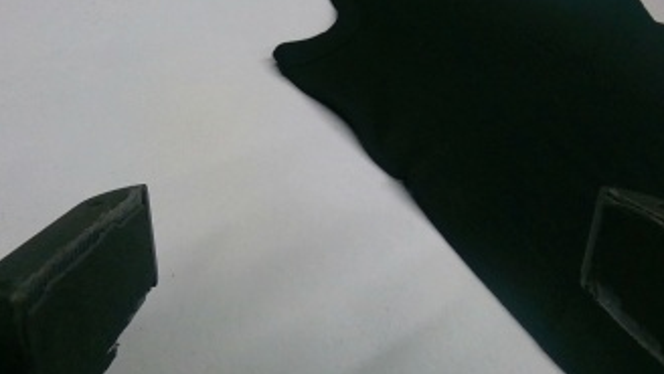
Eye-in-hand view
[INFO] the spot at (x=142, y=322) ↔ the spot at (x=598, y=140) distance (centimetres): 26.4
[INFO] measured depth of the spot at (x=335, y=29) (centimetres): 29.5
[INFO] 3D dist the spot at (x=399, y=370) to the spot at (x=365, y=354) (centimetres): 1.3
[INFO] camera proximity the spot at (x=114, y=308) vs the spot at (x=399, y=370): spot at (x=114, y=308)
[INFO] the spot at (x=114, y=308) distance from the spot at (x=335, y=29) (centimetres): 25.7
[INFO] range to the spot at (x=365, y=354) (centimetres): 15.8
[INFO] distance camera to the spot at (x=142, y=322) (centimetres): 15.1
